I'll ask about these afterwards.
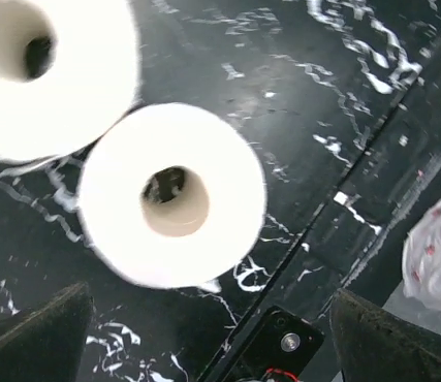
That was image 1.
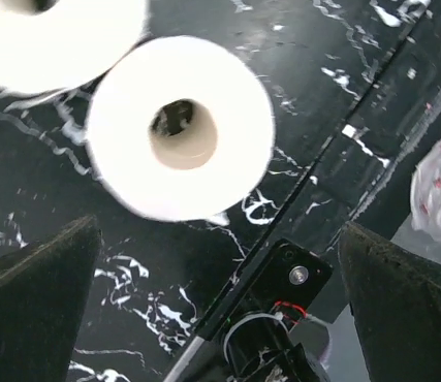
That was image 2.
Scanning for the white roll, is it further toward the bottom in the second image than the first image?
No.
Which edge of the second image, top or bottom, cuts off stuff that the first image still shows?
Top.
